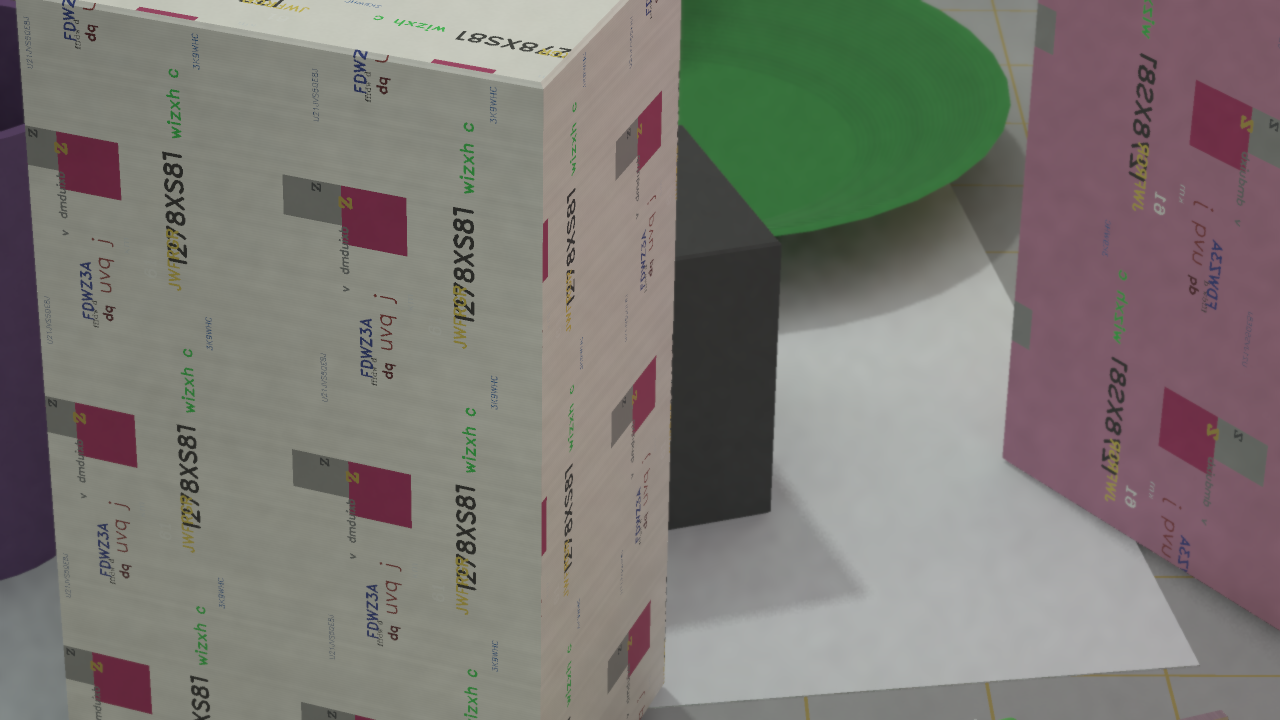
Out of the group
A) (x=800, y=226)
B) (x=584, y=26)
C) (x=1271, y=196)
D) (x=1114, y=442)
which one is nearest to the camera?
(x=584, y=26)

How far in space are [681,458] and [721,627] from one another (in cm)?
4.2

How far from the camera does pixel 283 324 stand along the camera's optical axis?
2.037 feet

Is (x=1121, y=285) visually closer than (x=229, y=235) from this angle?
No

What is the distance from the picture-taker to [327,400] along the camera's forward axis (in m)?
0.625

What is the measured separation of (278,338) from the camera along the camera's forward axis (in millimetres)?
623

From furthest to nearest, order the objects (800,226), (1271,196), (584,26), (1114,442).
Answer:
(800,226) → (1114,442) → (1271,196) → (584,26)

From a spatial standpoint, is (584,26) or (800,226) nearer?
(584,26)

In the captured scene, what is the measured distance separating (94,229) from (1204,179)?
224 millimetres

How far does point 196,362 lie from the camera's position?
0.632 metres

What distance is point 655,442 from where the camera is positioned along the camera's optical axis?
0.675 m

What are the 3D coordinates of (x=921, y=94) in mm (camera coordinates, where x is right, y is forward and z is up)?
(72, 924, 68)

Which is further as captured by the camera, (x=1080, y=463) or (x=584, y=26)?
(x=1080, y=463)

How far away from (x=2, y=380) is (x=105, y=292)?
0.089 meters

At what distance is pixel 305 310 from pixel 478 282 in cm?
3.5

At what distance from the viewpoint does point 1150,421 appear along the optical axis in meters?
0.745

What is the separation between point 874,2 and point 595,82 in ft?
1.203

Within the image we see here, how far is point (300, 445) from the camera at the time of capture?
632 mm

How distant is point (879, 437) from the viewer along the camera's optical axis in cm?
79.7

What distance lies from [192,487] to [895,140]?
31.2 cm

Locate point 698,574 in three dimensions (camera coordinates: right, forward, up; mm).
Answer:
(12, 747, -45)

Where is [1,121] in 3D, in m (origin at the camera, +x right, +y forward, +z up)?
(-0.133, 0.747, 0.050)

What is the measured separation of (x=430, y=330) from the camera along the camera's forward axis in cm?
61.0
